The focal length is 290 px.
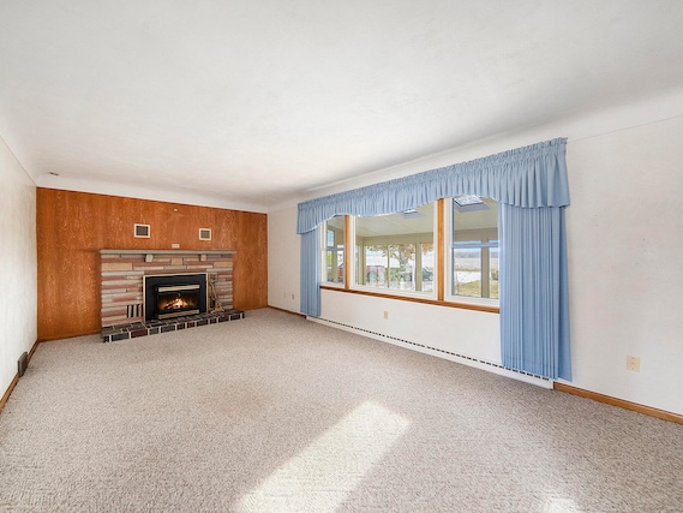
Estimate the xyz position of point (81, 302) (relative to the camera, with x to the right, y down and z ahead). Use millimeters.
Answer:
(-3967, 691, 4157)

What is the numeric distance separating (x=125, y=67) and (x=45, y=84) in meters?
0.66

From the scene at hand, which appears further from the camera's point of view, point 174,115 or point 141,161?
point 141,161

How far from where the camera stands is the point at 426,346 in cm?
359

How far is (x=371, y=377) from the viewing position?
9.46 feet

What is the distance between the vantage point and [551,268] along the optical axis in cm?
264

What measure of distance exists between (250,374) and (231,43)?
2.76 meters

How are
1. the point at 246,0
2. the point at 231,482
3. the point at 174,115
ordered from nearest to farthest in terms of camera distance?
the point at 246,0, the point at 231,482, the point at 174,115

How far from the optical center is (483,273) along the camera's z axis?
131 inches

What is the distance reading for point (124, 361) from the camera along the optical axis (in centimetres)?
317

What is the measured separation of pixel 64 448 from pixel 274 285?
464 cm

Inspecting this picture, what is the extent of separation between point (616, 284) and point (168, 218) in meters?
6.02

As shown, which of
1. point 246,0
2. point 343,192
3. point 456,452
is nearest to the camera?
point 246,0

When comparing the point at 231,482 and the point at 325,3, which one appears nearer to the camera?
the point at 325,3

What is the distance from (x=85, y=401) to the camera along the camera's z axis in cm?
228

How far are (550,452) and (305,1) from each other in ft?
9.27

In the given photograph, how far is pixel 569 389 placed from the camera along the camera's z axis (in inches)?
103

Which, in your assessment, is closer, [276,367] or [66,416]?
[66,416]

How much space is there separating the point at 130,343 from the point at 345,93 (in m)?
4.19

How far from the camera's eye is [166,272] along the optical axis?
4.94 meters

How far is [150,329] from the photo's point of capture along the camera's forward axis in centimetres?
423

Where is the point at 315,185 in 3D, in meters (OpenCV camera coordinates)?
(-0.45, -1.16, 4.69)

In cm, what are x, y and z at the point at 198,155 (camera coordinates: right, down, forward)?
(-166, -117, 323)
